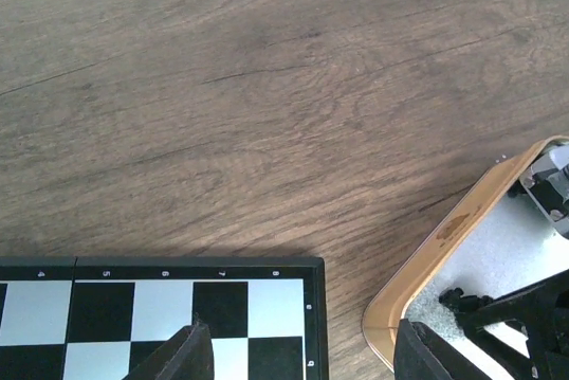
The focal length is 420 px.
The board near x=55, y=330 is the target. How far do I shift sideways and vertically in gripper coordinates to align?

Go 0.131 m left and 0.084 m down.

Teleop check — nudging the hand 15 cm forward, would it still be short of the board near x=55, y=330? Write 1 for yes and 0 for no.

0

